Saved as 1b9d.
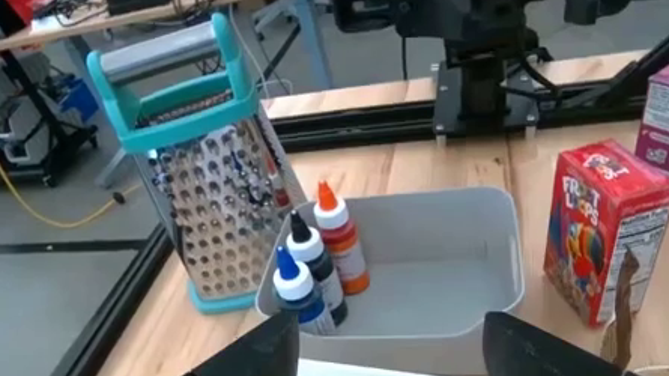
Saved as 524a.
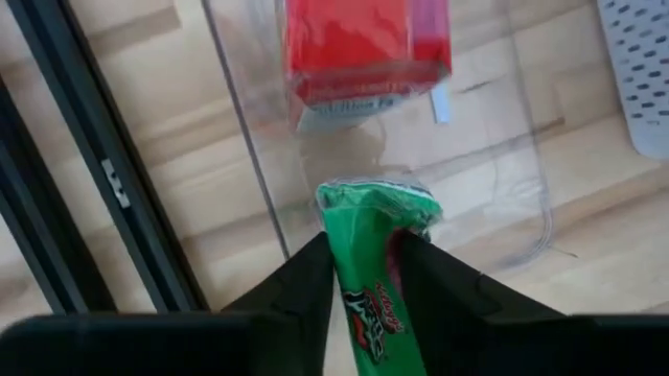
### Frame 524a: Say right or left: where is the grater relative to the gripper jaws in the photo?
Right

